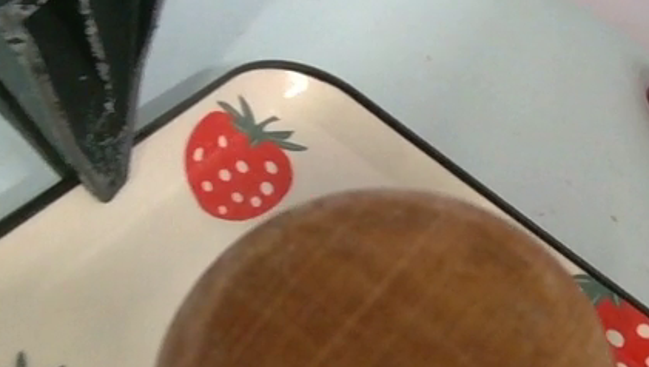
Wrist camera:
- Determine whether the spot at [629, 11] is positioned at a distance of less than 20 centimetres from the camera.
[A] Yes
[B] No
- [B] No
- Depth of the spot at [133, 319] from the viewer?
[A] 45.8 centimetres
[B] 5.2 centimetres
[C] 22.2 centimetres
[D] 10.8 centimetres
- [C] 22.2 centimetres
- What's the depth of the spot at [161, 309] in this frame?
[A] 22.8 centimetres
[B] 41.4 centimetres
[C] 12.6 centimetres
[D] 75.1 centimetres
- [A] 22.8 centimetres
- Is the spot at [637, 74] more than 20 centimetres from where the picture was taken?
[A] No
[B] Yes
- [B] Yes
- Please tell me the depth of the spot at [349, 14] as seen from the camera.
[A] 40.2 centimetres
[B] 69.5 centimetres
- [A] 40.2 centimetres
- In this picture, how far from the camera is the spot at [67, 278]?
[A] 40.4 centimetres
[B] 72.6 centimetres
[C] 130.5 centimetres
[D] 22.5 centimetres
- [D] 22.5 centimetres
